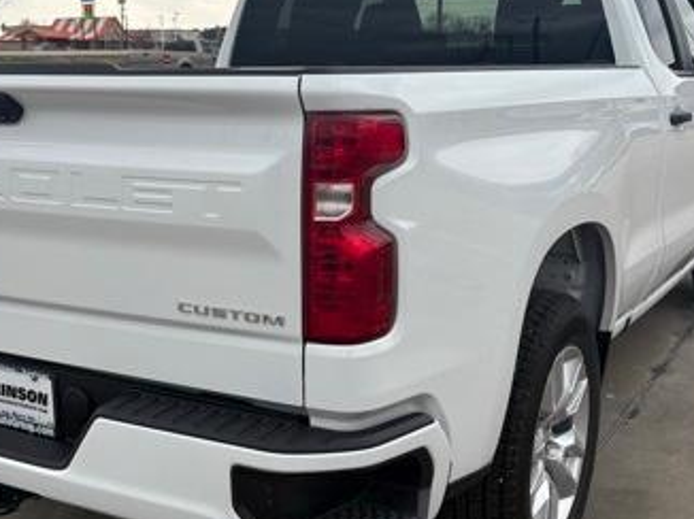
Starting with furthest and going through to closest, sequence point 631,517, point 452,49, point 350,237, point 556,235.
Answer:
point 452,49 > point 631,517 > point 556,235 > point 350,237

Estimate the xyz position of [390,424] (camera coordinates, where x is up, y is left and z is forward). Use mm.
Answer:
(-353, -92, 2306)

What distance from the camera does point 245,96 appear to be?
7.16 ft

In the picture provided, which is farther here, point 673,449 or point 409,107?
point 673,449

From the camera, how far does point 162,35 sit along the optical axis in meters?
59.8

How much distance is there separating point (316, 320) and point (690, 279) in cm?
535

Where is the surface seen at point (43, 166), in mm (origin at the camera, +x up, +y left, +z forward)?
(217, 710, 2460)

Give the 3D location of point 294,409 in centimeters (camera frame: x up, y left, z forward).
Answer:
(-32, 11, 227)

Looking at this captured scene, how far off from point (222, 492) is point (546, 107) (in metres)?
1.34

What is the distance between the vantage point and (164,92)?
7.44 feet

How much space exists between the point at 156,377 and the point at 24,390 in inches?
17.5

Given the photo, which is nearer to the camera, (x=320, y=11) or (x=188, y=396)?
(x=188, y=396)

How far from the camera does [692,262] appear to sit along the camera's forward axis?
5.09m

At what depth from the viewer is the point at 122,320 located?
2.44m

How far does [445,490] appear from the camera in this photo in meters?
2.50

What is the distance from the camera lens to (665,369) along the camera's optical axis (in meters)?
5.21

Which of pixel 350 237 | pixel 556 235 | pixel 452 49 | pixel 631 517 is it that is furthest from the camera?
pixel 452 49

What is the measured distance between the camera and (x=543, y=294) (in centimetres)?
298

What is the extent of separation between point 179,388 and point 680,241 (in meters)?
2.75

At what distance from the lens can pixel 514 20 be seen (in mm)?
4197

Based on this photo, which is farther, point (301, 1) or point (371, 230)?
point (301, 1)

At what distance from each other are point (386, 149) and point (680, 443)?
260 cm

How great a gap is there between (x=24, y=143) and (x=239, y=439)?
884 mm
